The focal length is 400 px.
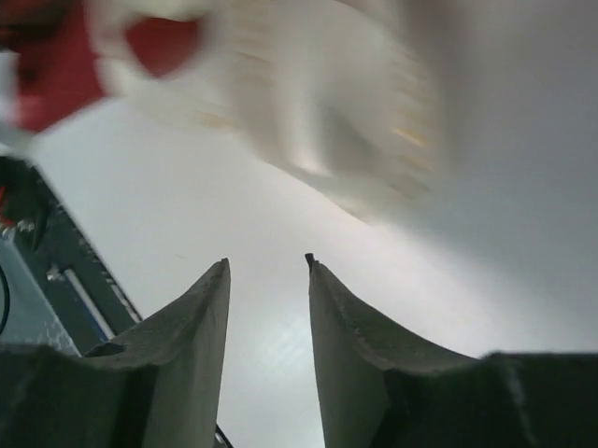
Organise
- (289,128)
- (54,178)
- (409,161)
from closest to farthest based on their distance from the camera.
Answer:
(409,161) < (289,128) < (54,178)

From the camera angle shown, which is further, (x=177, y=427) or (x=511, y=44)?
(x=511, y=44)

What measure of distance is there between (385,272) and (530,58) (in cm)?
9.6

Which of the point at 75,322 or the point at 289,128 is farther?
the point at 75,322

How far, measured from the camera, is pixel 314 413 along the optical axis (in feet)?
0.741

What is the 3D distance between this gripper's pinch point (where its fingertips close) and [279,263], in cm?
6.6

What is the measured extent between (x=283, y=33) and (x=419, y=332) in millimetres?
147

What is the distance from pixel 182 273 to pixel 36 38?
15.8 cm

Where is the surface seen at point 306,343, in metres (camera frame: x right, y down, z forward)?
(0.003, 0.064, 0.217)

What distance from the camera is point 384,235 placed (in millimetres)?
178

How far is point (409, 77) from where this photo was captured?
157mm

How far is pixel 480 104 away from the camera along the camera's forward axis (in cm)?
14.6

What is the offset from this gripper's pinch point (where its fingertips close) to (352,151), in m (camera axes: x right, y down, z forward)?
(0.034, -0.048, 0.028)

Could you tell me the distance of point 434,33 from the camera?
14.8cm

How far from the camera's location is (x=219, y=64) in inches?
8.16

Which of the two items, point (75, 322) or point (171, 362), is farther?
point (75, 322)

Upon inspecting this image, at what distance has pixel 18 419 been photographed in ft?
0.101

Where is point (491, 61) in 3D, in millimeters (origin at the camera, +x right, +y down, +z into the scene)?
(65, -55, 140)

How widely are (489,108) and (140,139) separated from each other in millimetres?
207

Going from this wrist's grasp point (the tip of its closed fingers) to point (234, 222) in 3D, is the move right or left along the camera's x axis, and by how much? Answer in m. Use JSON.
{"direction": "left", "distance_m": 0.025}

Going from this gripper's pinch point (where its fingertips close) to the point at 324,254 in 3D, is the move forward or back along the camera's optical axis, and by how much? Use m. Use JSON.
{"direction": "forward", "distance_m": 0.049}

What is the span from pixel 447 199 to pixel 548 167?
0.034 m

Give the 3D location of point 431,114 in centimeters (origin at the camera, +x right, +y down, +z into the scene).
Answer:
(5.0, -4.2, 15.6)

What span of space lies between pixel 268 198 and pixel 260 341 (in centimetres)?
8.8

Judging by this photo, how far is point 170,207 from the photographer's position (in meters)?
0.259

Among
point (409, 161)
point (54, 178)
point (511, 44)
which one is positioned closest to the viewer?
point (511, 44)

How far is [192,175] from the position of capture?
0.239 meters
